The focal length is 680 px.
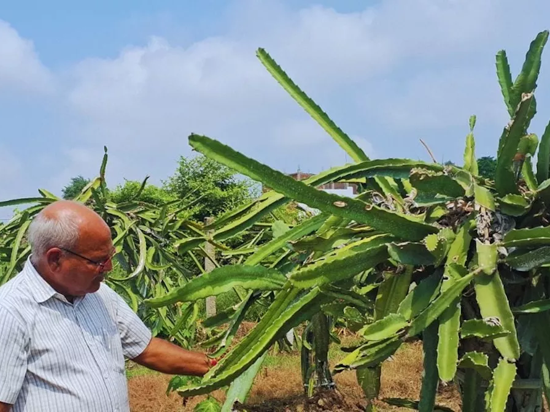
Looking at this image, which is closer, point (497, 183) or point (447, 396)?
point (497, 183)

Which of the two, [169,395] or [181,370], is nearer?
[181,370]

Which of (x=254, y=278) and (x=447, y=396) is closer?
(x=254, y=278)

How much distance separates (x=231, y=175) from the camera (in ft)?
41.7

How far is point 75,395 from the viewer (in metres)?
1.84

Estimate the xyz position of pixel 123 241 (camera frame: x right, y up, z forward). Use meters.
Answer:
(-0.87, -0.21, 3.93)

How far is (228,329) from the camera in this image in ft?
4.78

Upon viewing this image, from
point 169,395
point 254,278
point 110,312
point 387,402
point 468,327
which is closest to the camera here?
point 468,327

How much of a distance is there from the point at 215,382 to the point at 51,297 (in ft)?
2.98

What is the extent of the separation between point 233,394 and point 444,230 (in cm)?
58

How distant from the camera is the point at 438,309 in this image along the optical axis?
1087 mm

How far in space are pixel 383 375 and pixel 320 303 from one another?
4.40 m

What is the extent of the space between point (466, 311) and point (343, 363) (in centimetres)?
27

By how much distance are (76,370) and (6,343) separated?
0.68 ft

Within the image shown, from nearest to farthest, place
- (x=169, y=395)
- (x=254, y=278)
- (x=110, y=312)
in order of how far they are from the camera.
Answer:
1. (x=254, y=278)
2. (x=110, y=312)
3. (x=169, y=395)

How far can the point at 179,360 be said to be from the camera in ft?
7.21

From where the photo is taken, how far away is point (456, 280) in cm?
109

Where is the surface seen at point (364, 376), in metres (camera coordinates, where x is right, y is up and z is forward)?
(0.18, -0.35, 1.38)

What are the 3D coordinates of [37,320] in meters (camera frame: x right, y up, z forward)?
(-0.64, -0.31, 1.84)

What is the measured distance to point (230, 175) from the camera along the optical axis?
13.1 metres

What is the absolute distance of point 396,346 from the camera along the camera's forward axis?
111 cm

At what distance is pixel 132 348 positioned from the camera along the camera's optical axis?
2.24 meters

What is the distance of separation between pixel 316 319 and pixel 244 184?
1026 cm
